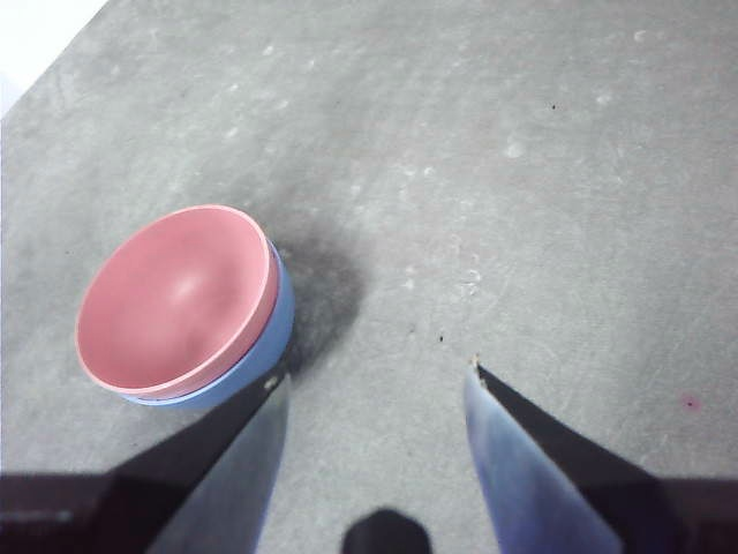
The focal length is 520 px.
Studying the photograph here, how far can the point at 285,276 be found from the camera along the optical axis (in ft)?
1.221

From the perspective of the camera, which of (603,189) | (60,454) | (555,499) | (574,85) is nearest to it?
(555,499)

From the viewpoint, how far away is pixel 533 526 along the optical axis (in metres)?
0.090

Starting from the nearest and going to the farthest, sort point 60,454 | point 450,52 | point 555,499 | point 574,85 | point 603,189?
point 555,499, point 603,189, point 60,454, point 574,85, point 450,52

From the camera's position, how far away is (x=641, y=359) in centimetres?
33.1

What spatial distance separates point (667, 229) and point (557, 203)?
78 millimetres

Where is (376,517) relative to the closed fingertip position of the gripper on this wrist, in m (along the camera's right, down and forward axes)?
(-0.001, 0.128, 0.198)

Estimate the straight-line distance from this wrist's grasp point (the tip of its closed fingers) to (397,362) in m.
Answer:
0.249

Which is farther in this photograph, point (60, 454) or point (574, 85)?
point (574, 85)

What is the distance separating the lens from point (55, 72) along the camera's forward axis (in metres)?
0.799

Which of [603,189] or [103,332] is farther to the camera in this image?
[603,189]

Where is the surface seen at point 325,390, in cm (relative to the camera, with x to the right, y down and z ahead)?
(-3.9, 8.6, 38.7)

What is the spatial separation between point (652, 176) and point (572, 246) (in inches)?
3.29

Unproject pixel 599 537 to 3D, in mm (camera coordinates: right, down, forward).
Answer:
(30, 35, 70)

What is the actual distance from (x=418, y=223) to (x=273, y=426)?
34.2cm

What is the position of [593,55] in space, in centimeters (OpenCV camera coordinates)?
(19.7, -20.1, 47.8)

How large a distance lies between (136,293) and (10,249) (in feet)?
0.989

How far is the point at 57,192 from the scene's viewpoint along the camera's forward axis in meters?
0.626

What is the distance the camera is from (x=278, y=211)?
0.499 metres

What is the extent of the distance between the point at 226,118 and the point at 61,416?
1.155 feet

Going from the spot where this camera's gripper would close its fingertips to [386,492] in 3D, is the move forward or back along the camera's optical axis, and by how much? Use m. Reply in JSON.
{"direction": "forward", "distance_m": 0.204}

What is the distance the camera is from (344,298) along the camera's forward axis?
0.423 metres

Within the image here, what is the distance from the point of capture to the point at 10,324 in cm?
52.9

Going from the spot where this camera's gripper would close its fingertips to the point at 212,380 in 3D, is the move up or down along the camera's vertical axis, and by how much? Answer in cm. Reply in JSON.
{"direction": "down", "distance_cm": 3.9}

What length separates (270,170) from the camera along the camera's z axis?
0.533m

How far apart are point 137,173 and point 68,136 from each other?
171mm

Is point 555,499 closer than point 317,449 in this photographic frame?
Yes
